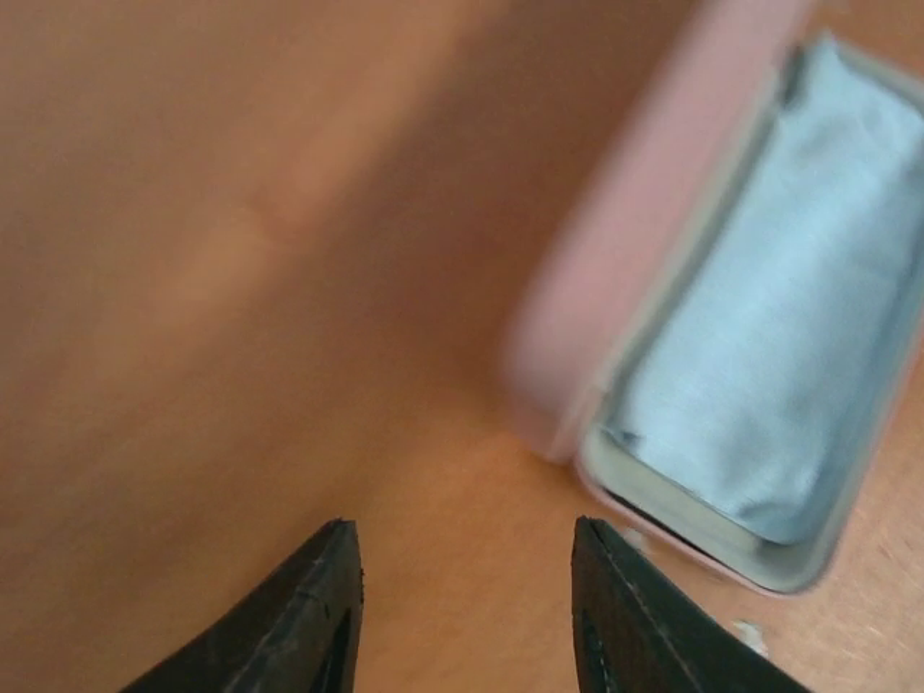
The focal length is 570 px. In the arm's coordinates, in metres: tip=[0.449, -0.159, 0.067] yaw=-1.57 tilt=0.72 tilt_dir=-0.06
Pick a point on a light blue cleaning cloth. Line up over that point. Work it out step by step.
Light blue cleaning cloth: at (732, 404)
Spot straight below the gripper: (455, 541)
Gap right in the picture ≈ 0.076 m
Gap up in the picture ≈ 0.035 m
Picture right, in the arm's axes = (cos(yaw), sin(yaw)) = (cos(-1.57), sin(-1.57)) = (0.001, -1.000)
Picture up, in the arm's axes = (-sin(yaw), cos(yaw)) = (1.000, 0.001)
Move = gap right · picture right + gap up · picture up = 0.076 · (0.001, -1.000) + 0.035 · (1.000, 0.001) = (0.035, -0.076) m
Goal = tip + move = (0.449, -0.159) + (0.035, -0.076) = (0.484, -0.235) m
Length of the move = √(0.035² + (-0.076)²) = 0.084 m
Lined up already (within 0.02 m)? 0.084 ≥ 0.02, so no
